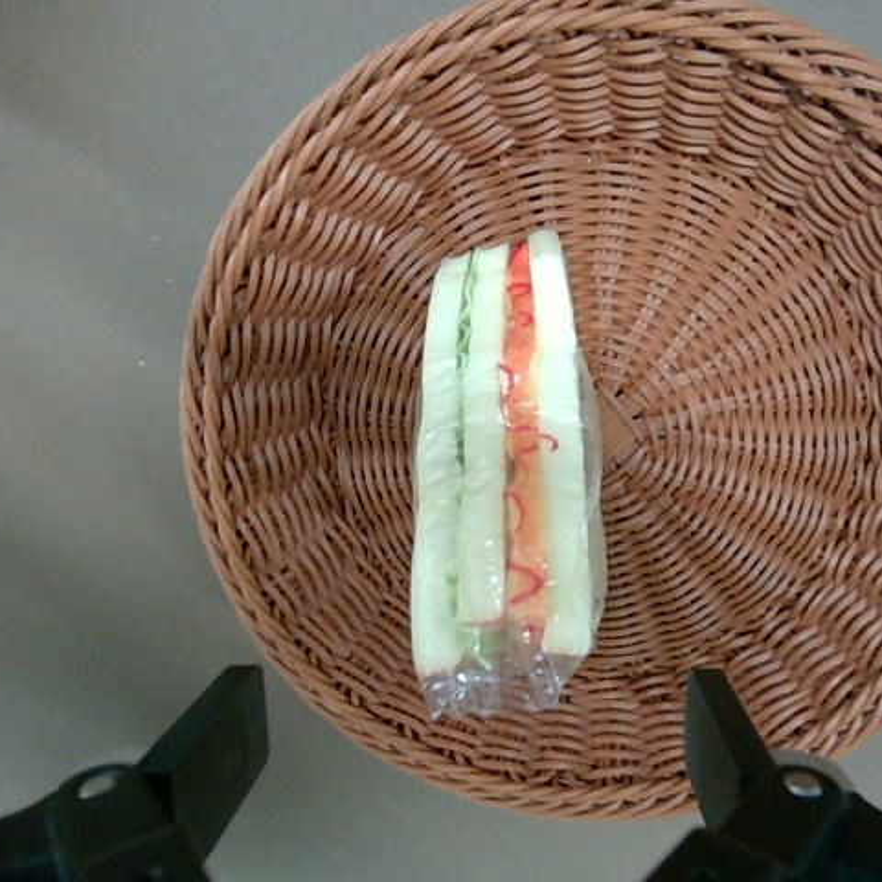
**How do I reposition the tool tip sideways and up or down so it's aimed at the round reddish-brown basket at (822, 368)?
Options: 123 millimeters to the right, 65 millimeters up | 123 millimeters to the right, 65 millimeters down | 123 millimeters to the left, 65 millimeters up | 123 millimeters to the left, 65 millimeters down**
123 millimeters to the right, 65 millimeters up

**how far till the fingertips are even with the sandwich
Options: 45 millimeters | 195 millimeters | 93 millimeters | 21 millimeters**
45 millimeters

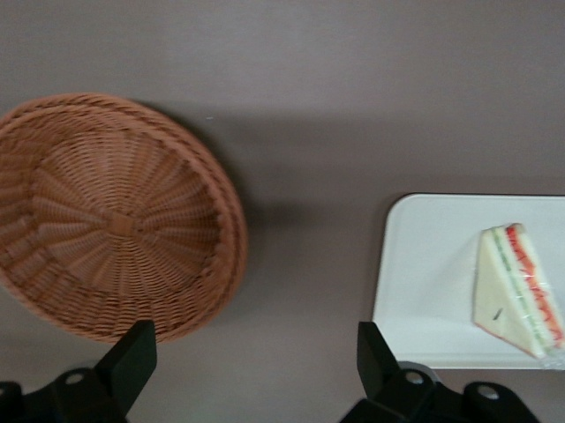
**How do I reposition the tool tip sideways and up or down so it's aimed at the basket at (115, 220)?
Options: 185 millimeters to the right, 7 millimeters up | 185 millimeters to the left, 7 millimeters up**
185 millimeters to the left, 7 millimeters up

**how far till the fingertips are even with the tray at (424, 291)
Options: 514 millimeters | 1760 millimeters | 952 millimeters | 278 millimeters**
278 millimeters

